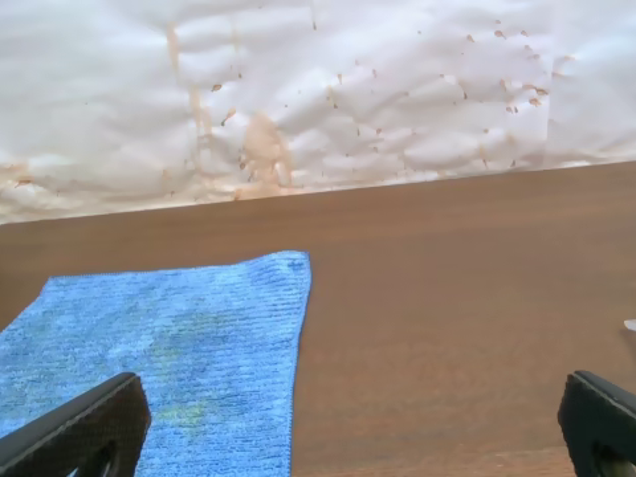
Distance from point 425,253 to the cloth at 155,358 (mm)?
about 272mm
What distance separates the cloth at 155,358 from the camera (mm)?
about 357mm
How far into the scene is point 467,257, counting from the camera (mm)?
about 426mm
